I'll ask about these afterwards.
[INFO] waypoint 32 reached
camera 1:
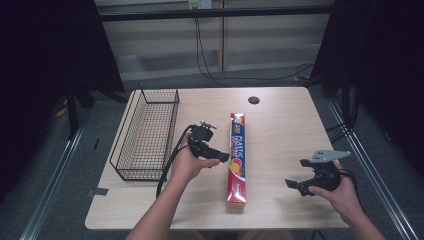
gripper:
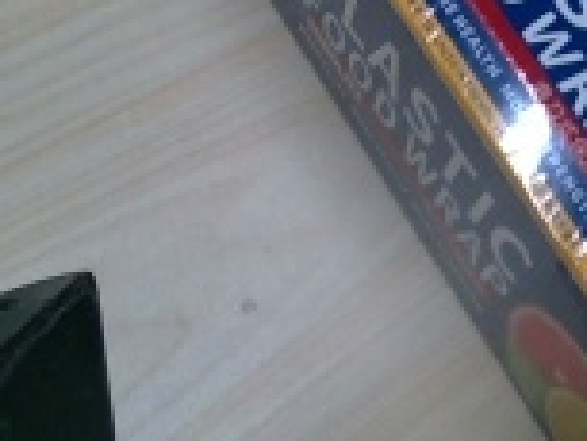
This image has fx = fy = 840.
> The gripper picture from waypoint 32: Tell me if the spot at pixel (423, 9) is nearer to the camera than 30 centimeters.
yes
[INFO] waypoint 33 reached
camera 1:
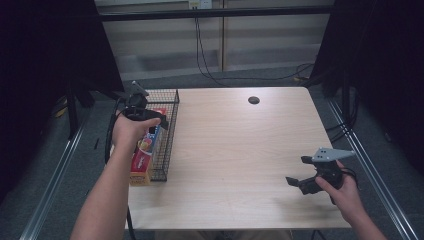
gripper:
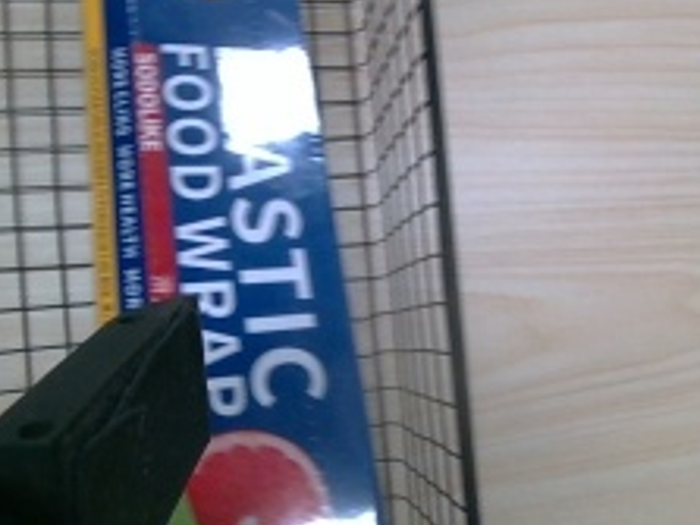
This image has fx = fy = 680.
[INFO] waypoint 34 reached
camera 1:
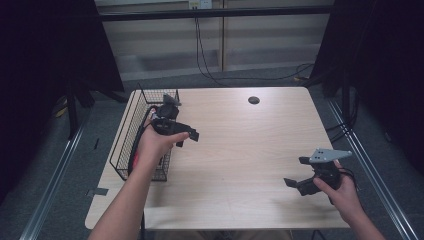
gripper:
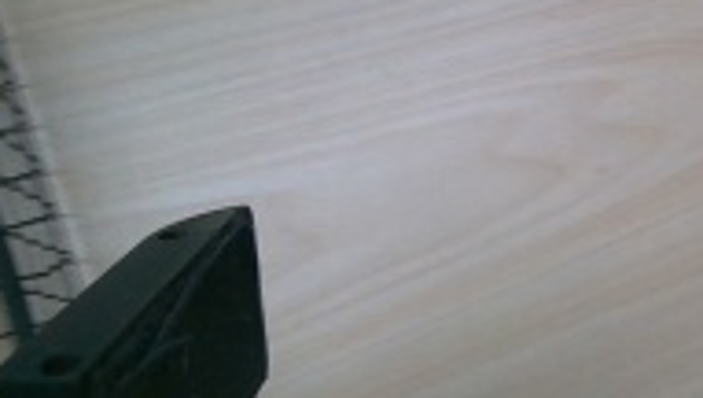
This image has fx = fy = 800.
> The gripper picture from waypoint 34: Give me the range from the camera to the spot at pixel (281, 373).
about 23.6 centimeters
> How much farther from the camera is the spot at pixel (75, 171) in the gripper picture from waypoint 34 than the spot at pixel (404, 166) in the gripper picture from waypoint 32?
4.8 centimeters
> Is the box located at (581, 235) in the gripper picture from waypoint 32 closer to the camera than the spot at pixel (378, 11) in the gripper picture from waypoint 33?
yes
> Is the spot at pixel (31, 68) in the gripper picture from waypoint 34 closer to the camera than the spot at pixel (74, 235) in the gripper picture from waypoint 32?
no
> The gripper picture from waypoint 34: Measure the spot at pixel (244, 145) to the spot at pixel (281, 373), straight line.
about 6.7 centimeters
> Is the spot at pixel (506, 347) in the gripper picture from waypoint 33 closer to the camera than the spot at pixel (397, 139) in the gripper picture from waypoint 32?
no
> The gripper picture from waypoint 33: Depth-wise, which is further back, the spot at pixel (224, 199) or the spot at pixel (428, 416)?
the spot at pixel (428, 416)
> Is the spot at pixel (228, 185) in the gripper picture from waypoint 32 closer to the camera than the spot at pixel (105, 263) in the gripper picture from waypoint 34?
yes
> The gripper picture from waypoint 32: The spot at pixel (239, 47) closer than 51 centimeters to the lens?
yes
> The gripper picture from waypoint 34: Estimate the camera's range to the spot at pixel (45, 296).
about 23.0 centimeters
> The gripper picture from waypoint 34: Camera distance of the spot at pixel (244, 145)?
about 24.5 centimeters
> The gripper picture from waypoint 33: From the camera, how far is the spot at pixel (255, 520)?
about 13.5 centimeters
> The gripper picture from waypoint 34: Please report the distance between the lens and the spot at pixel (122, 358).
about 7.2 centimeters
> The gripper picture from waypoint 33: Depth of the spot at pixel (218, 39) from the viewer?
about 15.5 centimeters
